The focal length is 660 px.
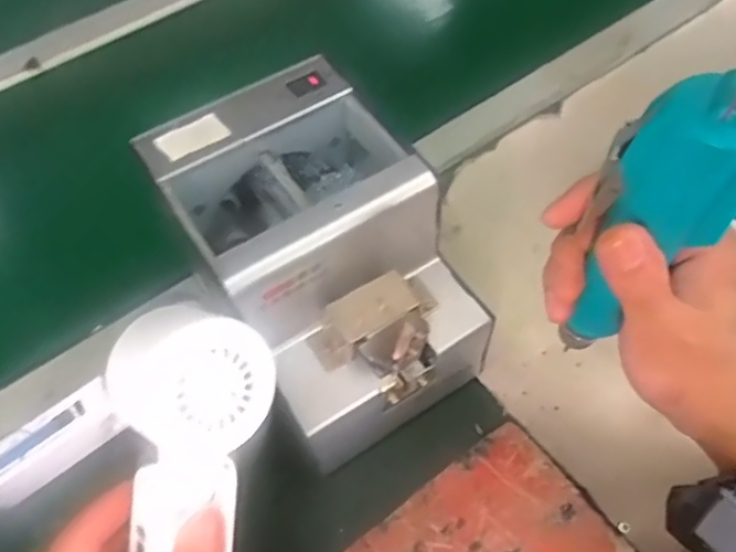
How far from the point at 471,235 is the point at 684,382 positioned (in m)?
0.229

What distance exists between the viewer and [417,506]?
349 millimetres

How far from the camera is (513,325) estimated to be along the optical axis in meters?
0.442

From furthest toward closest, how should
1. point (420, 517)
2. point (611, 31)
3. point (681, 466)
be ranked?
1. point (611, 31)
2. point (681, 466)
3. point (420, 517)

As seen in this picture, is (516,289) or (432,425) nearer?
(432,425)

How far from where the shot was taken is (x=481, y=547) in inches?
13.23

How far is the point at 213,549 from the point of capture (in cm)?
27.3

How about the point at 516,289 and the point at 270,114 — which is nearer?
the point at 270,114

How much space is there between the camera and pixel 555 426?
41.1 centimetres

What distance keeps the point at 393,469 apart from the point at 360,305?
0.115 m

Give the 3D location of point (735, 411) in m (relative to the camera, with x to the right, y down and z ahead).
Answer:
(0.169, 0.062, 0.298)

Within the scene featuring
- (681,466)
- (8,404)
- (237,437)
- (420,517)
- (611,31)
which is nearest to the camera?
(237,437)

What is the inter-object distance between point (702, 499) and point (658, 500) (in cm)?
7.8

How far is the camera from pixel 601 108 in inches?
20.70

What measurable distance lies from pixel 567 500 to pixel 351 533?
0.125 meters

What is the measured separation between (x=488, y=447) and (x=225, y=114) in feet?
0.770

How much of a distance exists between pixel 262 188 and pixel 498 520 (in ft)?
0.761

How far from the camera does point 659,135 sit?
0.734 ft

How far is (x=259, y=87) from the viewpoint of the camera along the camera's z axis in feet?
1.202

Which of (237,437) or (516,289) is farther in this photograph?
(516,289)

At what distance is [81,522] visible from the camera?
27.8cm

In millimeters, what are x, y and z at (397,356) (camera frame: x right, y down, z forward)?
(16, 44, 358)

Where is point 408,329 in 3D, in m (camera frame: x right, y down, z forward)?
(0.022, 0.029, 0.350)
